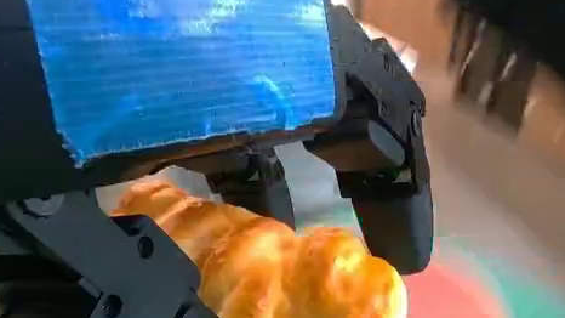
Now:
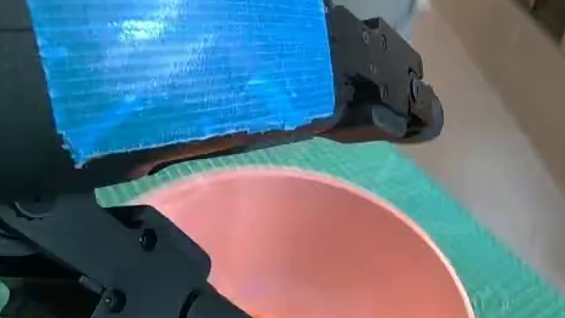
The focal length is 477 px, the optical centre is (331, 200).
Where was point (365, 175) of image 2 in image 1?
hidden
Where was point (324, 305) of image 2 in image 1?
out of view
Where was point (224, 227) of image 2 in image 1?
hidden
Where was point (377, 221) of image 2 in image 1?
hidden
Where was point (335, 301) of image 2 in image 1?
out of view
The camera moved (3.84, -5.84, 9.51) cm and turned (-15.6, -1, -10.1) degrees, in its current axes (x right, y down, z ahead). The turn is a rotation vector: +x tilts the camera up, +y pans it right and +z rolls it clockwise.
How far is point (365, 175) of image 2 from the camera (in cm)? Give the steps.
In image 1: hidden, so can't triangulate
Depth by eye ≈ 45.0 cm
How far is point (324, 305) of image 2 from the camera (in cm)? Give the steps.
In image 1: out of view, so can't triangulate
Depth by eye ≈ 31.0 cm
